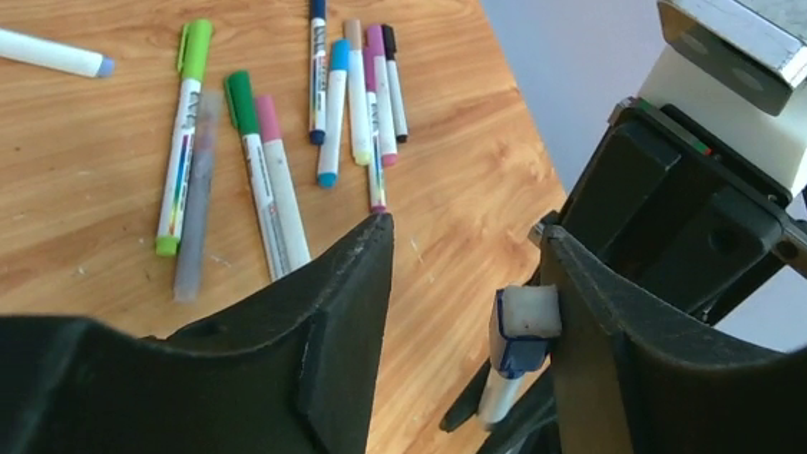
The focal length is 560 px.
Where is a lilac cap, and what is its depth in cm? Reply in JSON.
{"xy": [265, 110], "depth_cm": 34.5}
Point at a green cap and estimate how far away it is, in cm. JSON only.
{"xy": [195, 35], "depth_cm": 32.2}
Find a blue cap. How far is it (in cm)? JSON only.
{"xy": [341, 46], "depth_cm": 42.0}
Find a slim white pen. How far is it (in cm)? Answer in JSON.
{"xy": [361, 142], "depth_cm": 40.7}
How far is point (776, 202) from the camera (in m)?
0.171
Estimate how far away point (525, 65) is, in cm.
70.9
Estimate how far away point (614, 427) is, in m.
0.069
